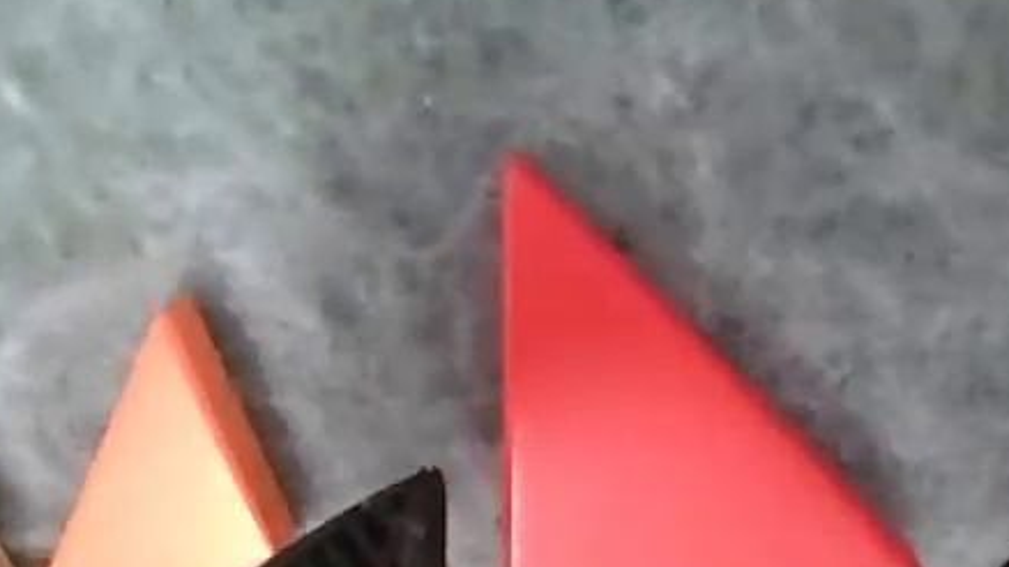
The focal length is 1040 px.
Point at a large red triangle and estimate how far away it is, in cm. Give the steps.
Location: (653, 522)
Edges: (504, 505), (868, 504)
Apparent span = √((868 − 504)² + (505 − 504)²) = 364 px
Real span ≈ 4.2 cm
Depth = focal length × real span / apparent span = 1040 × 4.2 / 364 = 12.0 cm
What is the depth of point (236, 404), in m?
0.125
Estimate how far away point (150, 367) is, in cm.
11.7
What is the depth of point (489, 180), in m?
0.115
